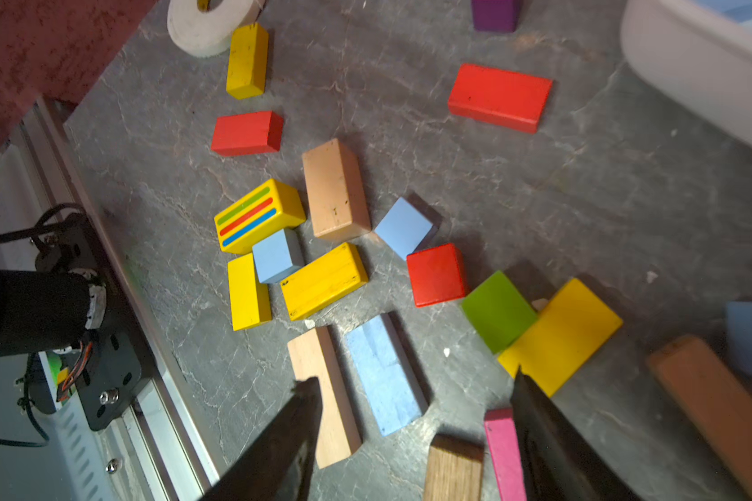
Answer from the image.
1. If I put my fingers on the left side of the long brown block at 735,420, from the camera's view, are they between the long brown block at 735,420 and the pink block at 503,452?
Yes
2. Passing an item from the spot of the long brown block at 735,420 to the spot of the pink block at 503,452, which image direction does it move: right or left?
Left
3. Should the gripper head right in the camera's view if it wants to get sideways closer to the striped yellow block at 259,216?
No
